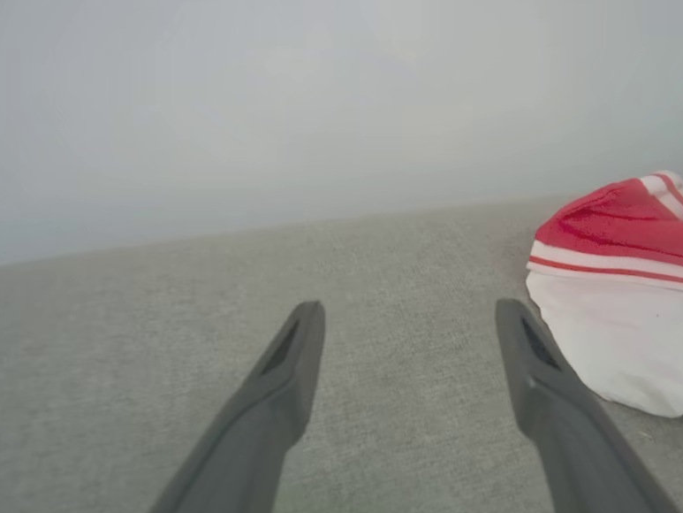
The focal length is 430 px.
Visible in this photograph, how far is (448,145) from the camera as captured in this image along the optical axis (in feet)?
1.489

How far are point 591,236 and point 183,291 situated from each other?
0.250 m

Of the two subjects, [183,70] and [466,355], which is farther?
[183,70]

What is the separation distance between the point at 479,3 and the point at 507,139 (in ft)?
0.497

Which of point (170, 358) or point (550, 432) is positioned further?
point (170, 358)

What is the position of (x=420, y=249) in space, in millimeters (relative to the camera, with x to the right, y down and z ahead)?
(52, -4, 290)

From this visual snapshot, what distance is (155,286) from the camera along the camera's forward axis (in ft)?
0.931

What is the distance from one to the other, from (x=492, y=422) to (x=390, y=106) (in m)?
0.312

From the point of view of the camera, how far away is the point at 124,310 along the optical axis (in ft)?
0.889

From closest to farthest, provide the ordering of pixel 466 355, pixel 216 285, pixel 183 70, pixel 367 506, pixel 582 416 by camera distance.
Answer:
pixel 582 416, pixel 367 506, pixel 466 355, pixel 216 285, pixel 183 70

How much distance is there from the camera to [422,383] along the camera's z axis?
8.46 inches

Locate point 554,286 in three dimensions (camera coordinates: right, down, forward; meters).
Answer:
(0.129, 0.018, 0.251)

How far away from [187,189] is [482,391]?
35.2 cm

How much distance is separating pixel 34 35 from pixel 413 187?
0.345 metres

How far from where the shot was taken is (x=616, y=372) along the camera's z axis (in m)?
0.205

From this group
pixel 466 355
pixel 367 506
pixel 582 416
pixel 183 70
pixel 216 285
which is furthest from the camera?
pixel 183 70

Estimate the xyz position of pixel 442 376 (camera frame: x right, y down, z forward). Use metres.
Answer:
(0.050, 0.060, 0.217)

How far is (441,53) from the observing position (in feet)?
1.255

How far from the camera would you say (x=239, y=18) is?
345 mm

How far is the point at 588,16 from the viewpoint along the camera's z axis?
371mm

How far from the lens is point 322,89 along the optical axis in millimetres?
395

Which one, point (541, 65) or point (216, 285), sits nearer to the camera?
point (216, 285)

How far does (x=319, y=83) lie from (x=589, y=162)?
0.345 metres
